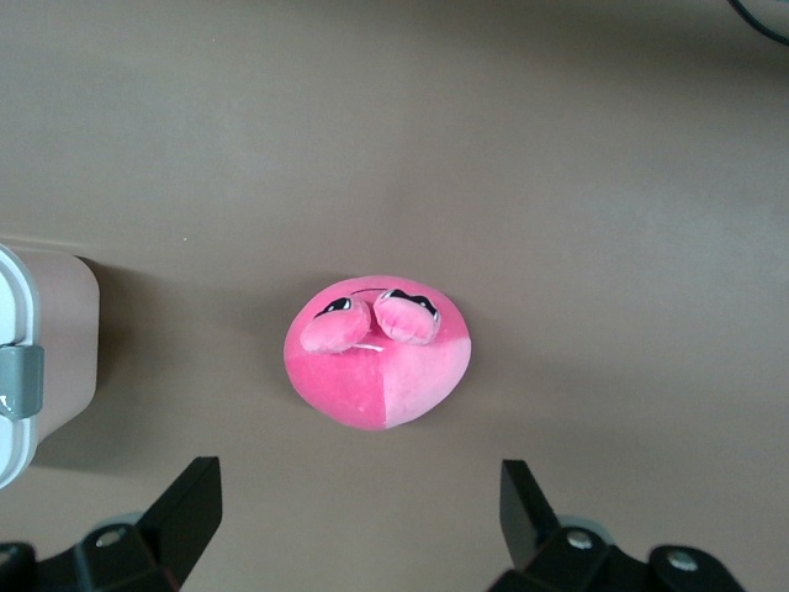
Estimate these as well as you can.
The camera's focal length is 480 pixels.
**Question:** Ignoring left-right and up-down, how far ahead of the fingers along the gripper's pointing direction is the toy @ [379, 352]? Answer in inches.
**Answer:** 9.7 inches

